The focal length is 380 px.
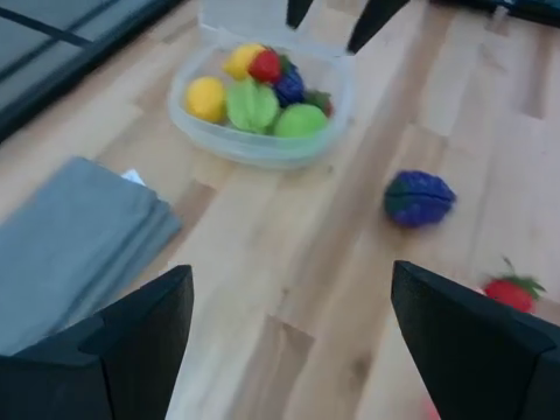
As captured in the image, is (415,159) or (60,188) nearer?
(60,188)

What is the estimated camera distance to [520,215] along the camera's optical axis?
360mm

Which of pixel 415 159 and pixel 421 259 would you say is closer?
pixel 421 259

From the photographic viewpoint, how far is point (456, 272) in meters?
0.321

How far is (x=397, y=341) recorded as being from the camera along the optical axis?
0.284 metres

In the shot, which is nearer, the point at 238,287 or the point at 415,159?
the point at 238,287

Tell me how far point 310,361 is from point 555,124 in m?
0.388

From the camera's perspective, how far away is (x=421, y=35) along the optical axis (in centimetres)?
52.6

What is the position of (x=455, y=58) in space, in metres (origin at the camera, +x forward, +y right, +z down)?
(0.499, 0.224, -0.194)

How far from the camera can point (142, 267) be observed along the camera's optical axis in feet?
0.986

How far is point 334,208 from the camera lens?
350 millimetres

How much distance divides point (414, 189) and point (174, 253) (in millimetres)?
203

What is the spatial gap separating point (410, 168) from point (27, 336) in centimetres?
35.8

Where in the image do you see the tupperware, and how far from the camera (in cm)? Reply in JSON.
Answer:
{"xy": [254, 146], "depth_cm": 32.9}

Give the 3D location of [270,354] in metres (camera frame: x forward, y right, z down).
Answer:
(0.272, -0.008, 0.104)

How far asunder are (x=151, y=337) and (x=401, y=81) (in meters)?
0.465

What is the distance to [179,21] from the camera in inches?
20.27

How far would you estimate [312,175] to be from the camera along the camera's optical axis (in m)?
0.371
